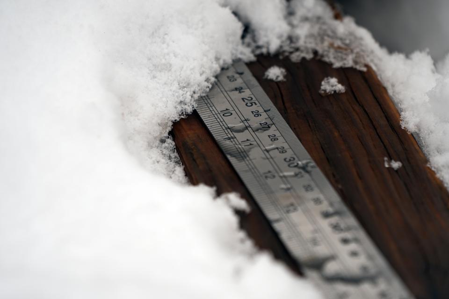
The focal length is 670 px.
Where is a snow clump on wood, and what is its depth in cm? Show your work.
Location: (331, 86)
Endpoints: (321, 86), (344, 87)
Size in the image = sqrt((344 - 321)^2 + (87 - 86)^2) = 23 px
True size ≈ 1.3 cm
Depth = focal length * true size / size in the image = 670 * 1.3 / 23 = 37.9 cm
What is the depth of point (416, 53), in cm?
36.9
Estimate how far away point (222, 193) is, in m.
0.31
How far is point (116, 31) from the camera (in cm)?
33.6
